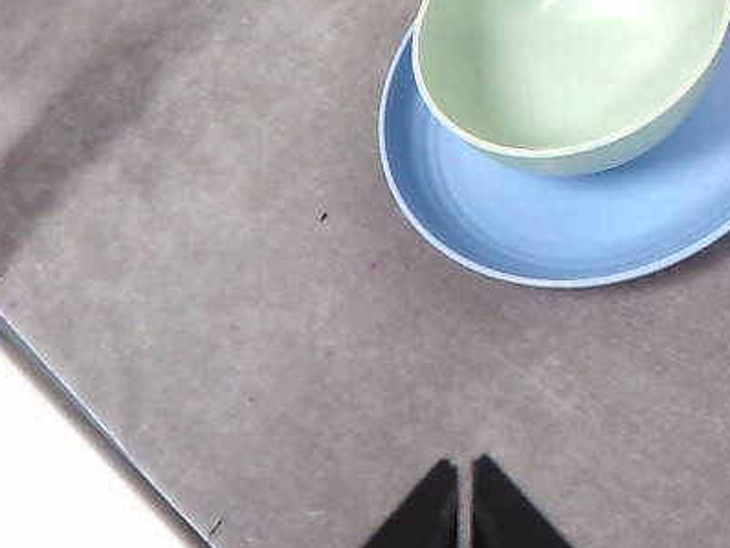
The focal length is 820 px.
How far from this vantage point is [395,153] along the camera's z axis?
401 mm

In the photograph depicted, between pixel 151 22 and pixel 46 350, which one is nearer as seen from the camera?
pixel 46 350

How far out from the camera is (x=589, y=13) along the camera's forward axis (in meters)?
0.395

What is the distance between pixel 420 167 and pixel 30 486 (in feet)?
0.840

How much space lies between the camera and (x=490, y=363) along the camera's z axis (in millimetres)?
361

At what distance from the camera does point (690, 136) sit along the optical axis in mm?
357

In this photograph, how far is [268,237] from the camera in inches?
17.42

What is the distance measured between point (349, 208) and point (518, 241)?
97 mm

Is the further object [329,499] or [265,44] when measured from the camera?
[265,44]

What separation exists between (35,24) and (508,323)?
416 millimetres

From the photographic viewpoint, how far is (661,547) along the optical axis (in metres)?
0.302

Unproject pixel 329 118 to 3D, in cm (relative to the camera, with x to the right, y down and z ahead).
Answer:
(-1.9, -8.5, 45.8)

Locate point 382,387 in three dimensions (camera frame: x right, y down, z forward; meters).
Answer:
(0.008, 0.052, 0.380)

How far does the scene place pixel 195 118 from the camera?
19.64 inches

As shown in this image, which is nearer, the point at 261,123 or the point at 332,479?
the point at 332,479

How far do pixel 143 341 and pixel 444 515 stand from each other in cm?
37.1

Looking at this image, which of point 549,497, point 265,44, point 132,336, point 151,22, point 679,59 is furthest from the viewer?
point 151,22

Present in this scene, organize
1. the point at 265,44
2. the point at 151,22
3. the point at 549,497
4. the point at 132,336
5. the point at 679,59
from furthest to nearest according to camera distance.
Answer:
1. the point at 151,22
2. the point at 265,44
3. the point at 132,336
4. the point at 679,59
5. the point at 549,497

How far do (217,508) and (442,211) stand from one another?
173mm

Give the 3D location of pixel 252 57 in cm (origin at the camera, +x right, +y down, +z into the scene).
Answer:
(-6.5, -12.7, 50.0)

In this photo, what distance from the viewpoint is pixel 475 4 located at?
15.51 inches

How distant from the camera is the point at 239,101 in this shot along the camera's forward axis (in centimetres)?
49.0

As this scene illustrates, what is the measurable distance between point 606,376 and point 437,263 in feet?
0.330
